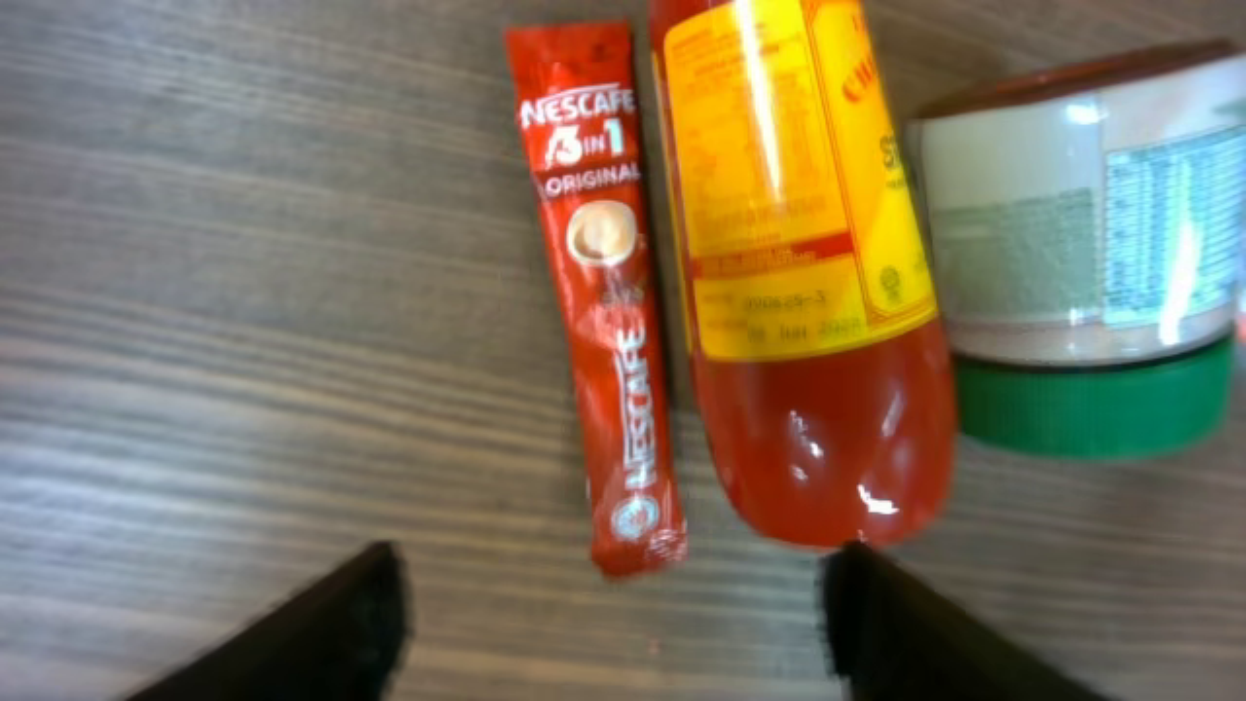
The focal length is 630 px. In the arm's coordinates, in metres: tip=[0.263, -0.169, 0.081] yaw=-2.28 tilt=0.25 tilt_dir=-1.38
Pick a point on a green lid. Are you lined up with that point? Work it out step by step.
Green lid: pixel (1126, 409)
Spot straight below the gripper: (575, 401)
Gap right in the picture: about 0.114 m
Gap up in the picture: about 0.011 m
Picture right, in the arm's axes = (cos(yaw), sin(yaw)) = (cos(-2.28), sin(-2.28)) = (-0.651, -0.759)
Picture up, in the arm's axes = (-sin(yaw), cos(yaw)) = (0.759, -0.651)
Move = gap right * picture right + gap up * picture up = 0.114 * (-0.651, -0.759) + 0.011 * (0.759, -0.651) = (-0.066, -0.094) m
New position = tip + move = (0.263, -0.169) + (-0.066, -0.094) = (0.197, -0.263) m
Distance to move = sqrt((-0.066)^2 + (-0.094)^2) = 0.115 m
Lined up (within 0.02 m)? 0.115 >= 0.02, so no
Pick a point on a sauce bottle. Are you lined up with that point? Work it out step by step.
Sauce bottle: pixel (810, 312)
Spot straight below the gripper: (575, 401)
Gap right in the picture: about 0.044 m
Gap up in the picture: about 0.032 m
Picture right, in the arm's axes = (cos(yaw), sin(yaw)) = (cos(-2.28), sin(-2.28)) = (-0.651, -0.759)
Picture up, in the arm's axes = (-sin(yaw), cos(yaw)) = (0.759, -0.651)
Move = gap right * picture right + gap up * picture up = 0.044 * (-0.651, -0.759) + 0.032 * (0.759, -0.651) = (-0.004, -0.054) m
New position = tip + move = (0.263, -0.169) + (-0.004, -0.054) = (0.259, -0.223) m
Distance to move = sqrt((-0.004)^2 + (-0.054)^2) = 0.054 m
Lined up (within 0.02 m)? 0.054 >= 0.02, so no
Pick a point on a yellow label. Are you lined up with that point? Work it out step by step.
Yellow label: pixel (803, 246)
Spot straight below the gripper: (575, 401)
Gap right in the picture: about 0.042 m
Gap up in the picture: about 0.045 m
Picture right, in the arm's axes = (cos(yaw), sin(yaw)) = (cos(-2.28), sin(-2.28)) = (-0.651, -0.759)
Picture up, in the arm's axes = (-sin(yaw), cos(yaw)) = (0.759, -0.651)
Move = gap right * picture right + gap up * picture up = 0.042 * (-0.651, -0.759) + 0.045 * (0.759, -0.651) = (0.007, -0.061) m
New position = tip + move = (0.263, -0.169) + (0.007, -0.061) = (0.270, -0.230) m
Distance to move = sqrt(0.007^2 + (-0.061)^2) = 0.061 m
Lined up (within 0.02 m)? 0.061 >= 0.02, so no
